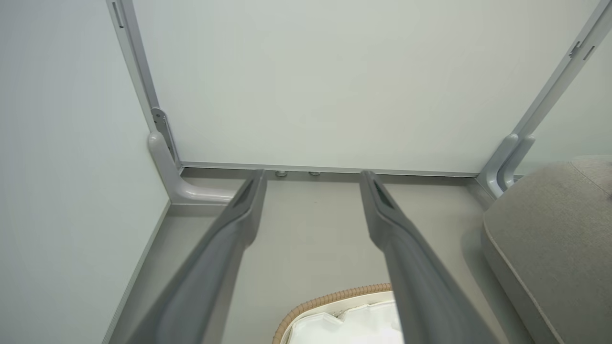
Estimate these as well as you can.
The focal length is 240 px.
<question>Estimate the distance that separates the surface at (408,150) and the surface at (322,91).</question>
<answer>roughly 0.319 m</answer>
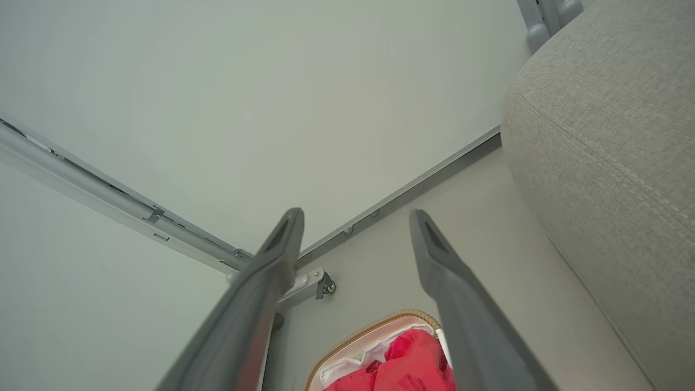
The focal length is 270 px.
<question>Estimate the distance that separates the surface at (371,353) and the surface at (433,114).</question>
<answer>roughly 0.511 m</answer>
